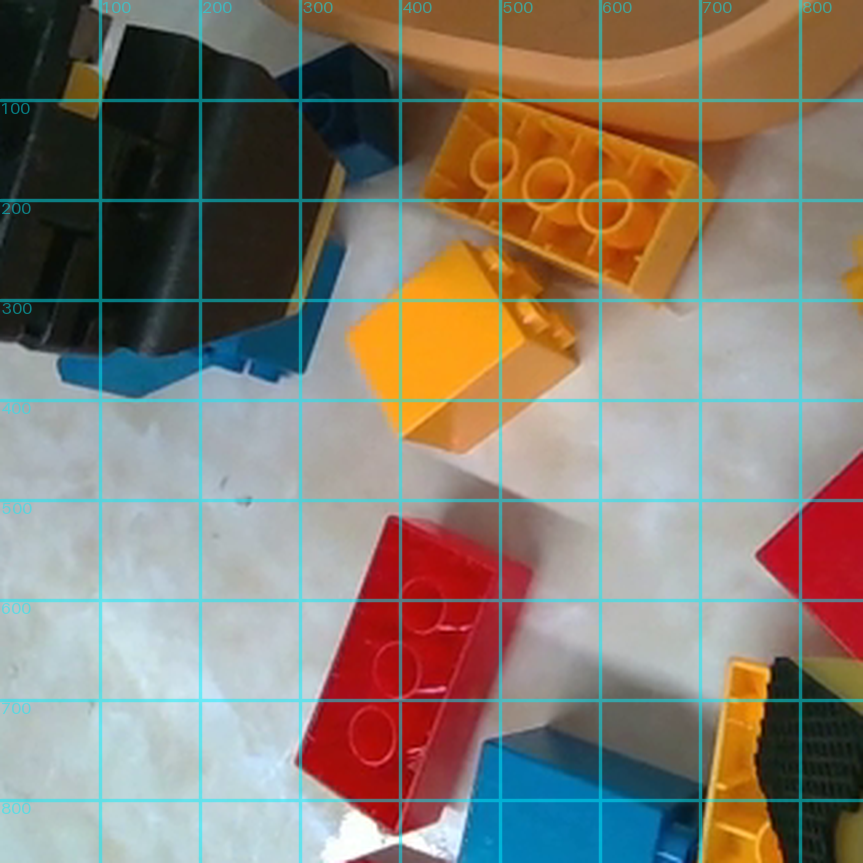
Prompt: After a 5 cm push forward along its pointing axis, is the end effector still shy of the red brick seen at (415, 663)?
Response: Yep

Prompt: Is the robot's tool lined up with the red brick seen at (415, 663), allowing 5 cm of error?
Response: Nope

